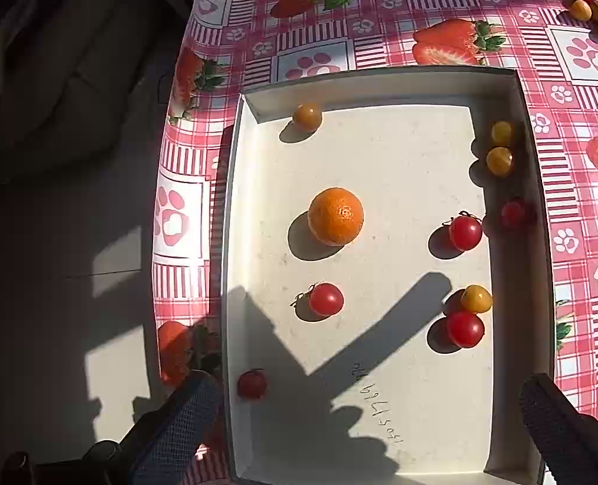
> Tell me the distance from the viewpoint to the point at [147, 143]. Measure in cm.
111.6 centimeters
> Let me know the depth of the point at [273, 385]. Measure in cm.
25.1 centimeters
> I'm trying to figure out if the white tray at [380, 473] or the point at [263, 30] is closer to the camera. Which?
the white tray at [380, 473]
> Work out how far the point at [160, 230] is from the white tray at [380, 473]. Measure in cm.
23.8 centimeters
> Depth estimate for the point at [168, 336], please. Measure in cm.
25.1 centimeters
